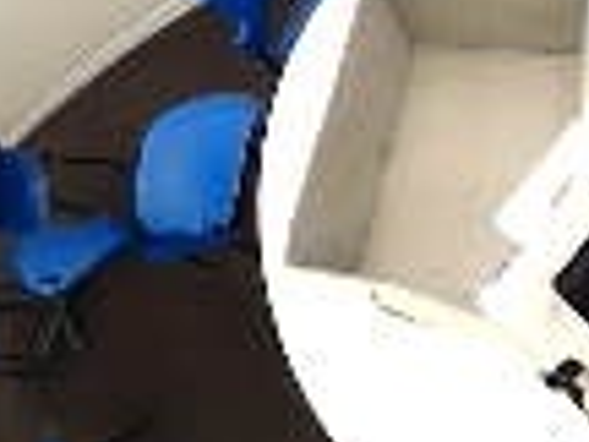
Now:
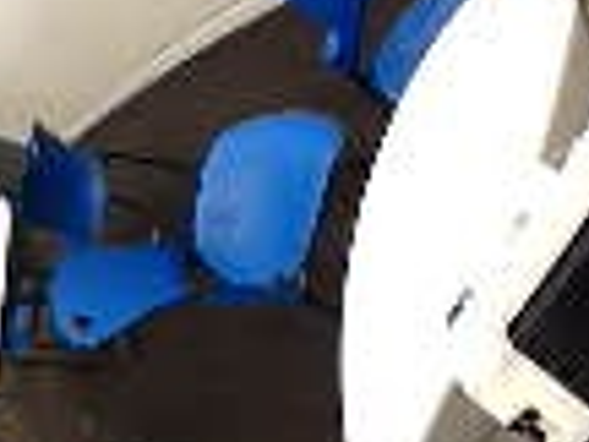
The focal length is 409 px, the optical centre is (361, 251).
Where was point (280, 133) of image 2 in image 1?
[213, 115]
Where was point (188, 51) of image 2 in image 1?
[109, 57]
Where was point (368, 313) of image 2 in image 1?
[276, 203]
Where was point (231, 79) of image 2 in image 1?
[157, 78]
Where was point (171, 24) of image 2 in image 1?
[96, 31]
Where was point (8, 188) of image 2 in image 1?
out of view
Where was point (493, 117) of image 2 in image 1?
hidden
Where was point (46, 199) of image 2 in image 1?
out of view
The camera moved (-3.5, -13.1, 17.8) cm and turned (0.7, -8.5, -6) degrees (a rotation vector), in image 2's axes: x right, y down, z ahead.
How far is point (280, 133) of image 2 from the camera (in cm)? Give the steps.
Same point in image 1: (213, 115)
Lens distortion: too large to triangulate
Depth ≈ 102.0 cm
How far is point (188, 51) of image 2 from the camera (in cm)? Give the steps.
Same point in image 1: (109, 57)
Lens distortion: too large to triangulate
Depth ≈ 237.1 cm
